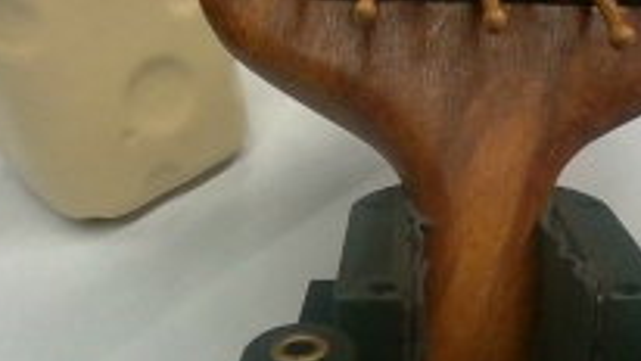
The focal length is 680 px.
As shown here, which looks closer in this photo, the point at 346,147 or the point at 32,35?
the point at 32,35

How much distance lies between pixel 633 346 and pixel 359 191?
0.20 metres

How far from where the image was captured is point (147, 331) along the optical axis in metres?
0.23

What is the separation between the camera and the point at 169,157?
258 mm

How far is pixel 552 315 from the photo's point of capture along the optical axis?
3.08 inches

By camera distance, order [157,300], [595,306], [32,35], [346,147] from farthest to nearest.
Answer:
[346,147], [157,300], [32,35], [595,306]

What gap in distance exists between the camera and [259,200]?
0.27 m

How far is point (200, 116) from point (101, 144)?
3.8 centimetres

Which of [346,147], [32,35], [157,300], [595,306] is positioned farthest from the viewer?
[346,147]

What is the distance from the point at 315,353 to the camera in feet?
0.22

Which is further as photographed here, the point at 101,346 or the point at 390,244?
the point at 101,346

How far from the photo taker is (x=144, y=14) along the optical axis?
0.23 metres

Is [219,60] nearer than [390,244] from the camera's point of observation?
No

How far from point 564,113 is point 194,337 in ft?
0.55

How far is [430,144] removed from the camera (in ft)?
0.27

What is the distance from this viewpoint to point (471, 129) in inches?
3.16

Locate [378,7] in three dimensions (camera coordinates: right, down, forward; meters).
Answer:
(0.007, -0.021, 0.082)

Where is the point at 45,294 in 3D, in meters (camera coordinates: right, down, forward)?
(-0.093, 0.039, 0.242)

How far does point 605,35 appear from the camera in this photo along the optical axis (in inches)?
3.15

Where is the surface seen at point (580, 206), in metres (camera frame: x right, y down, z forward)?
(0.035, 0.004, 0.088)

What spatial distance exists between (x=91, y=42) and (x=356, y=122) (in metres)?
0.15

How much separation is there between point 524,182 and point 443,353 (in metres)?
0.02

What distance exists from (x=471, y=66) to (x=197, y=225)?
0.635 feet
